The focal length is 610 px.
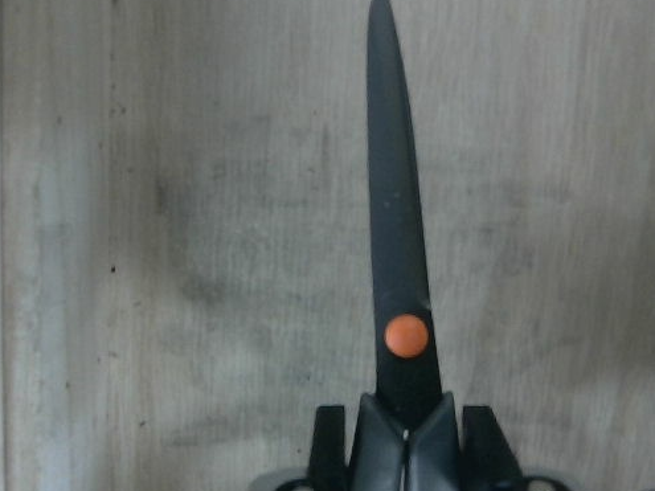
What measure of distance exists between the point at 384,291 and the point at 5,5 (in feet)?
0.371

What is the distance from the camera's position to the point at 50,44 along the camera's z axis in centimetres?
16.3

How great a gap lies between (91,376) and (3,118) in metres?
0.077

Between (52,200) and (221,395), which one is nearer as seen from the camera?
(52,200)

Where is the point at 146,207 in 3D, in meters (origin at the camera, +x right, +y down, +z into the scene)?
(-0.054, -0.011, 0.187)

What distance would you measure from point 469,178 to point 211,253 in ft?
0.262

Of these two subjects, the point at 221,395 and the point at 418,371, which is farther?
the point at 221,395

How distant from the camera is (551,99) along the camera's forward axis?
0.172 m

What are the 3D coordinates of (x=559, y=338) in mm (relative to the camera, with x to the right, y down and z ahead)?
(68, 27, 177)

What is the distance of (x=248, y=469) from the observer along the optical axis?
18.9 cm

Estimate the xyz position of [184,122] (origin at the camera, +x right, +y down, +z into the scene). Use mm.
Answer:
(-42, -36, 184)

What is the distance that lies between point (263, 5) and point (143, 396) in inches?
4.83

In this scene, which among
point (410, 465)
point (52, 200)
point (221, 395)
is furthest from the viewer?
point (221, 395)

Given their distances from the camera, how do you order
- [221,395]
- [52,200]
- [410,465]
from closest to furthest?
[410,465] < [52,200] < [221,395]

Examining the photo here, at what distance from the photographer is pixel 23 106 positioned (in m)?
0.155

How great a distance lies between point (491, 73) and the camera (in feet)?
0.569

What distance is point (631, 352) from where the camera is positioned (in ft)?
0.577

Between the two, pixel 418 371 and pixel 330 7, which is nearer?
pixel 418 371

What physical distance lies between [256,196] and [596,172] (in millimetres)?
99

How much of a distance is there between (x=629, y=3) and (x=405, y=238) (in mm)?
93

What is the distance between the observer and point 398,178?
6.38 inches

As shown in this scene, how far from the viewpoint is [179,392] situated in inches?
7.49

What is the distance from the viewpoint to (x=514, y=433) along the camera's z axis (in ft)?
0.592
